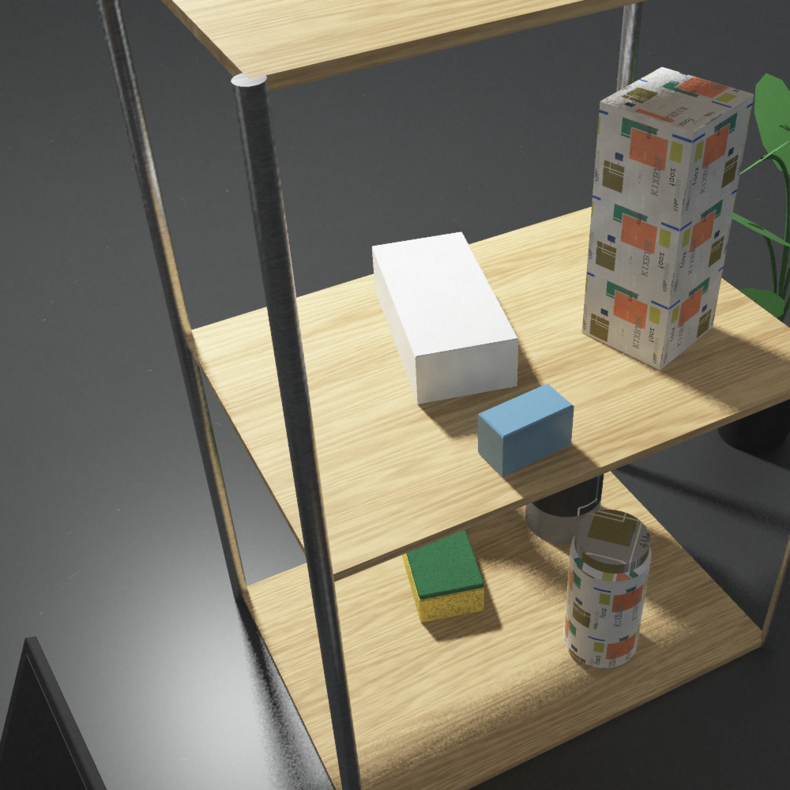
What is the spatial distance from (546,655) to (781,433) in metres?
0.387

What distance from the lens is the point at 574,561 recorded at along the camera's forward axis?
0.887 m

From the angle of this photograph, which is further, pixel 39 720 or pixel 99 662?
pixel 99 662

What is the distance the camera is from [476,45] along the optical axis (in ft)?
6.880

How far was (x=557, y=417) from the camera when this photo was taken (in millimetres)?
692

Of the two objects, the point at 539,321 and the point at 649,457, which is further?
the point at 649,457

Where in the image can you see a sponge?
(445,578)

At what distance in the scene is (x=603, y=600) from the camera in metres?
0.886

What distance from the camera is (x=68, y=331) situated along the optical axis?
1.411m

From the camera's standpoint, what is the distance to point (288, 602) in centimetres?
102.8

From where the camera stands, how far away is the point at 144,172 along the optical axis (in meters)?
0.742

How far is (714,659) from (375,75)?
1.395 metres

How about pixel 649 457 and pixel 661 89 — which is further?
pixel 649 457

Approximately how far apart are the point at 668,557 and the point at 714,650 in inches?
4.51

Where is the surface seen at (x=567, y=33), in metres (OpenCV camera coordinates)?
(0.348, -0.729, 2.120)

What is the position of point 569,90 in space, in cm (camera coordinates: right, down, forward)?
(31.9, -55.4, 191.3)

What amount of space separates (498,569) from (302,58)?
2.268 ft

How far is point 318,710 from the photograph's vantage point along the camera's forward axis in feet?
3.060
